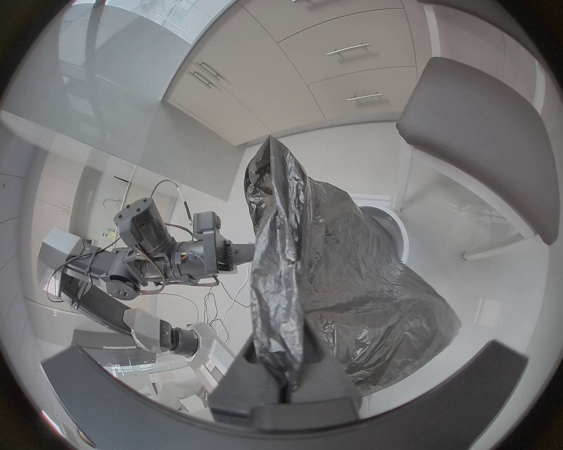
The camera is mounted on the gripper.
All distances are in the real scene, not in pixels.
### Find the distance between pixel (176, 172) and pixel (215, 92). Tell me briefly.
Roughly 54.9cm in a straight line.

### So how far away from us is pixel (326, 170) in this picture? Tell me briefly.
Approximately 75.2cm.

### Need the closer of pixel (364, 97) and pixel (182, 340) to the camera. Answer in a sentence.
Pixel (182, 340) sits closer.

### What is the distance between the camera and pixel (176, 172)? Answer in a sentence.
Its depth is about 84.5cm.

### What depth does the camera see pixel (394, 117) at? Tell me briefly.
About 55.2cm from the camera.

### Depth estimate for pixel (215, 92), please. Answer in a sentence.
It's roughly 61.8cm from the lens.

### What's the length of the vector from pixel (188, 302) to pixel (364, 97)? Tell me briefly.
Straight line: 196.5cm.

### How much distance separates the camera from pixel (188, 302)? Tell me briefly.
Somewhere near 124.3cm.

